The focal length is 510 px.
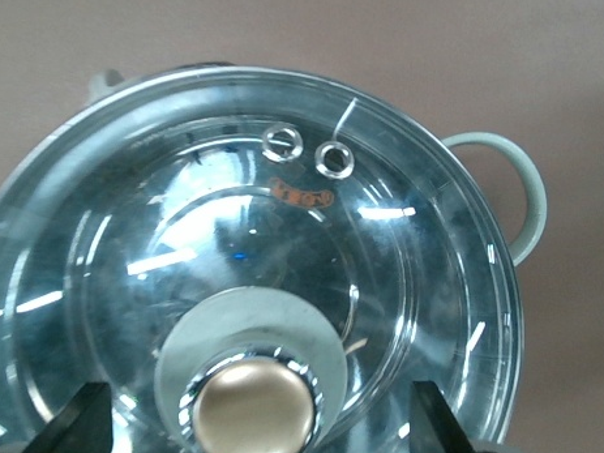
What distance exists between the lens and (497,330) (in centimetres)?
22.9

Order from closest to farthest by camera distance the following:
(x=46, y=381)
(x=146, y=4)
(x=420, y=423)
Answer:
(x=420, y=423)
(x=46, y=381)
(x=146, y=4)

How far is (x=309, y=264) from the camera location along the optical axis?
0.23 metres

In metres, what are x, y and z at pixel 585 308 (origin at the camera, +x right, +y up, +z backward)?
(0.215, -0.062, -0.389)

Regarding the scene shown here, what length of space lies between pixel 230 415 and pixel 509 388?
0.445ft

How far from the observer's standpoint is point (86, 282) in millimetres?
227

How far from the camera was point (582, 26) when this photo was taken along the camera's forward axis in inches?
14.29

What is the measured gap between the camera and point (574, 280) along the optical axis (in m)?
0.39

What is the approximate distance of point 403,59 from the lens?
350 mm

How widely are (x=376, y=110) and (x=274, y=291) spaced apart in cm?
8.7

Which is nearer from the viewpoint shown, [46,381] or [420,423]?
[420,423]

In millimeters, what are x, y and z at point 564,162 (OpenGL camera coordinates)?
(194, 48, -373)

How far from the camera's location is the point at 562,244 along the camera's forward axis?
1.249 ft

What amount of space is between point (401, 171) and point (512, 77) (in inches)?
7.75

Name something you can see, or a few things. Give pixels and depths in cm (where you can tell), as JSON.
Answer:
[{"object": "glass lid", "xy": [239, 274]}, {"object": "tan knob", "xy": [255, 411], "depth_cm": 16.2}]

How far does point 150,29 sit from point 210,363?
250 mm

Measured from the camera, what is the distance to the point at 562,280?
1.260 ft

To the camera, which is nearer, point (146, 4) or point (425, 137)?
point (425, 137)
